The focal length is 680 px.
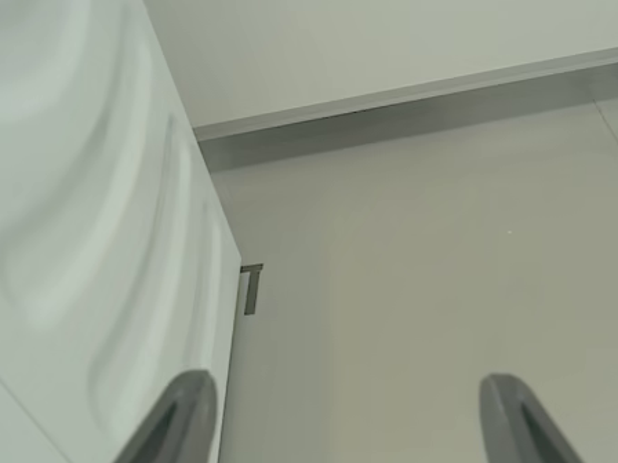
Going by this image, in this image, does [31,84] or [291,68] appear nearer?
[31,84]

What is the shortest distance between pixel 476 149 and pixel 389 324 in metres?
0.301

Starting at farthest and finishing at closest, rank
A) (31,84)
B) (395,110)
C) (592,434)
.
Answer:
1. (395,110)
2. (592,434)
3. (31,84)

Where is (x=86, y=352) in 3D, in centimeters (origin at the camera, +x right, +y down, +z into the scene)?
(-12.1, 6.5, 36.1)

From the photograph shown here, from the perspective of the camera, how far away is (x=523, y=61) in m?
0.797

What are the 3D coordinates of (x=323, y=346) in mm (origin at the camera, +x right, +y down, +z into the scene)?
(12, 108, 634)

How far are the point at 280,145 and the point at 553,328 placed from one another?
0.480 meters

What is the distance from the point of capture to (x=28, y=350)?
310 millimetres

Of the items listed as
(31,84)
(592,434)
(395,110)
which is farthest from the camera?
(395,110)

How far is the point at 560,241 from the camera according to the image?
678 millimetres

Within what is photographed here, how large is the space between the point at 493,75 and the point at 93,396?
61.2 cm

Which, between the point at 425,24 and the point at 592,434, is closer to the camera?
the point at 592,434

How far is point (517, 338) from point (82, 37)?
417mm

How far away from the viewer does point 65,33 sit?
414 millimetres

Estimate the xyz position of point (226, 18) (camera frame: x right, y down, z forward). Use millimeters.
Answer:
(-88, -221, 747)

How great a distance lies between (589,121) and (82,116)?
0.632 metres

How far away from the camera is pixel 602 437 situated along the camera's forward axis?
497 mm

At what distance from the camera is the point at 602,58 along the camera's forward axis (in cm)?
80.1

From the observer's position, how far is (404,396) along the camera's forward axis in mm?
568

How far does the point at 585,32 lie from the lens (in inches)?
30.75

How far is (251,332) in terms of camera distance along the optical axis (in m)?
0.668

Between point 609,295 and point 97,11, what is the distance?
0.478 meters

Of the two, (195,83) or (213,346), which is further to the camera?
(195,83)
